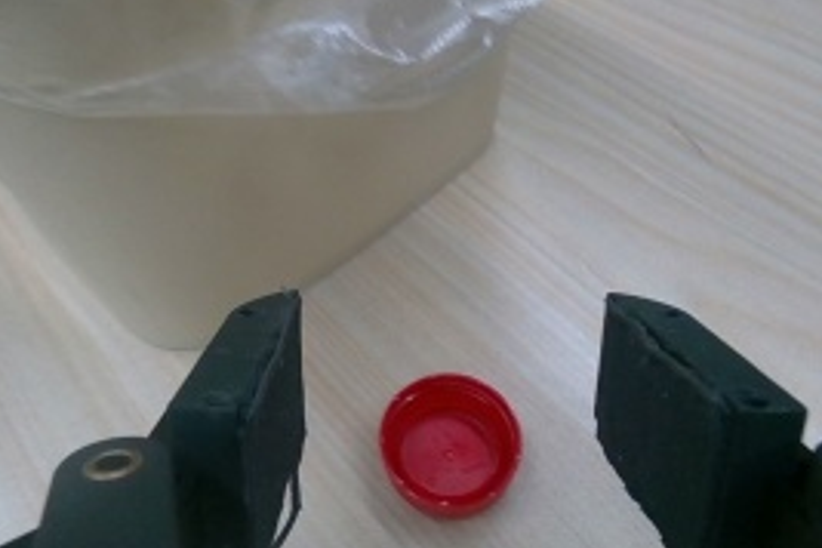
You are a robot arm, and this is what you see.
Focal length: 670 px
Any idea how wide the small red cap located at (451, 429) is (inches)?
The real-world width of the small red cap located at (451, 429) is close to 1.3 inches.

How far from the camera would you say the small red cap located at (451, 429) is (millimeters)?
Along the camera's viewing axis, the small red cap located at (451, 429) is 163 millimeters out.

